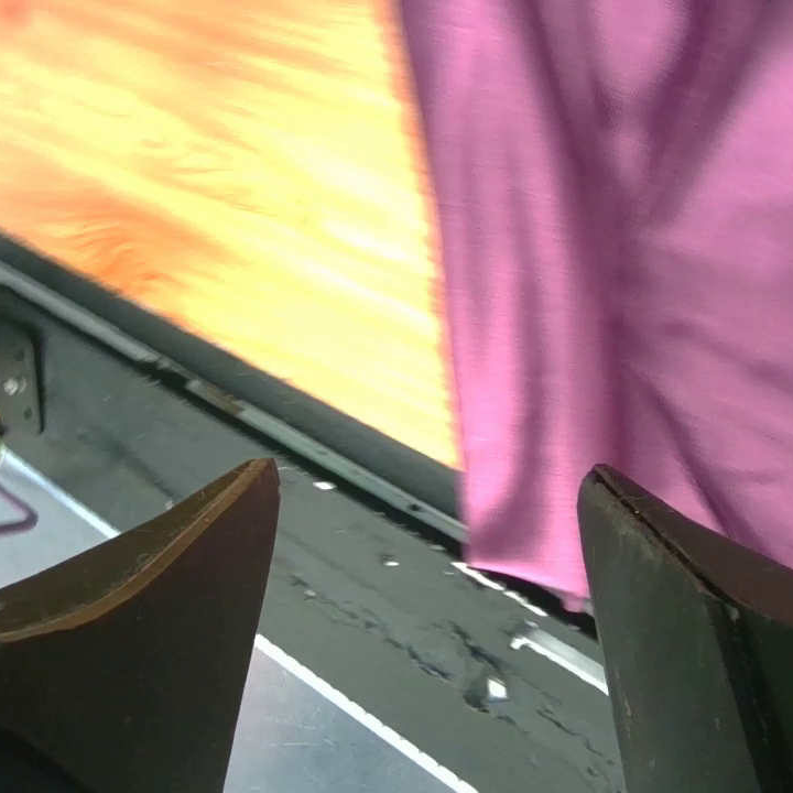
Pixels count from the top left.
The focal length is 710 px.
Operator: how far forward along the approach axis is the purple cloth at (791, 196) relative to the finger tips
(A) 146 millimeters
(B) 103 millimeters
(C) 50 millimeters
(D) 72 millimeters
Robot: D
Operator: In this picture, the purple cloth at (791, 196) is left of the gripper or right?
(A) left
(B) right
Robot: B
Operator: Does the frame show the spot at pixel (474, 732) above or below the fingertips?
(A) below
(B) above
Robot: A
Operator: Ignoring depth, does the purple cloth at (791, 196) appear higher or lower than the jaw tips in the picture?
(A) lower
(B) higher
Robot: B
